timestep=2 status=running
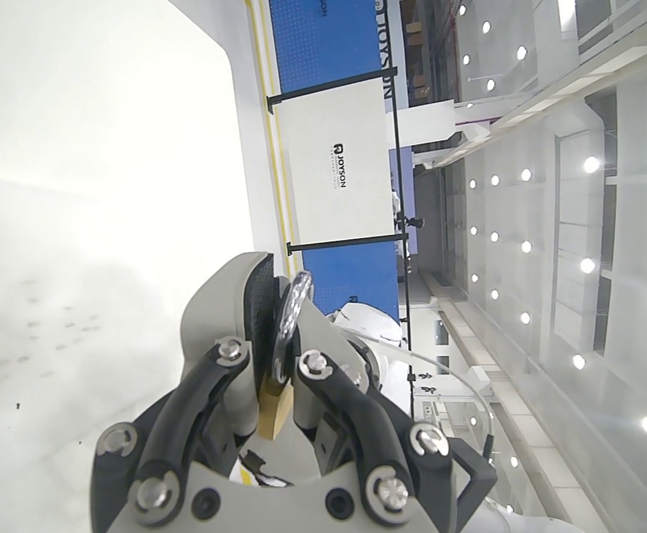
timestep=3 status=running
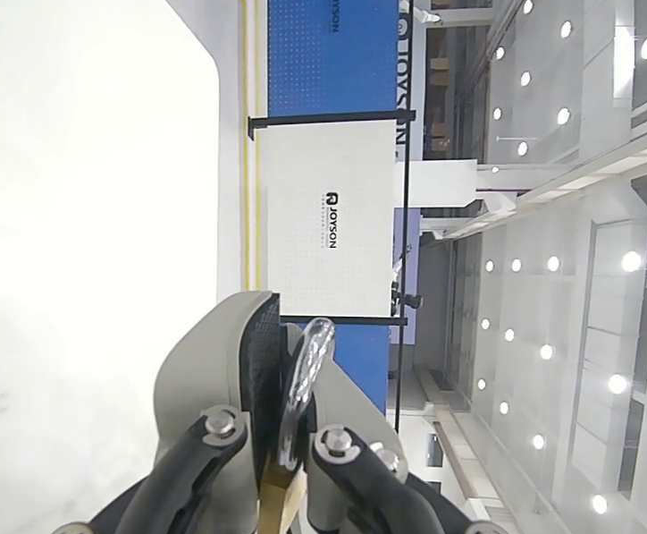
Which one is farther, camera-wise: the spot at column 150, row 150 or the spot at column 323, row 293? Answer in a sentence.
That would be the spot at column 323, row 293.
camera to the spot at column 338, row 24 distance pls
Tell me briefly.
About 3.21 metres from the camera.
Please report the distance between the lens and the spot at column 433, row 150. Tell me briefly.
9.75 metres, roughly.
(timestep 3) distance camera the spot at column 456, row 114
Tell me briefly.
About 9.66 metres from the camera.
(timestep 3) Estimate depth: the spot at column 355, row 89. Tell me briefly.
Roughly 3.24 metres.
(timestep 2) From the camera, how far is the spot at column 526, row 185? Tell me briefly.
8.20 metres.
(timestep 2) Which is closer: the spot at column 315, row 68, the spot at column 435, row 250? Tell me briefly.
Going with the spot at column 315, row 68.
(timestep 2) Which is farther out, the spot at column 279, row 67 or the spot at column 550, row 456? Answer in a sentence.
My answer is the spot at column 550, row 456.
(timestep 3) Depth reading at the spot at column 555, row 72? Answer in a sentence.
The depth is 7.94 metres.
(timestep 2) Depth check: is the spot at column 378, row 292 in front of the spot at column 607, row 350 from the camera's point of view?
Yes.
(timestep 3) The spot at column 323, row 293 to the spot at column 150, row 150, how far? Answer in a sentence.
I get 2.94 metres.
